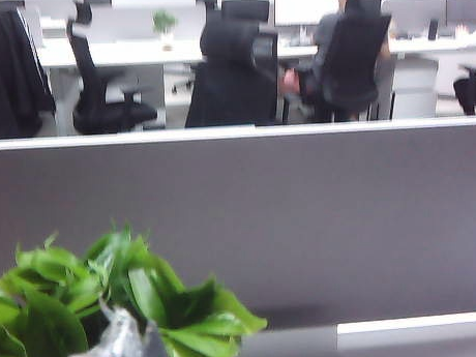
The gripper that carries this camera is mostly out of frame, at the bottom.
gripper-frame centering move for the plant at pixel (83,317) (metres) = 0.07 to the left, then 0.20 down
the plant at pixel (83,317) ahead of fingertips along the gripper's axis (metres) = 0.18
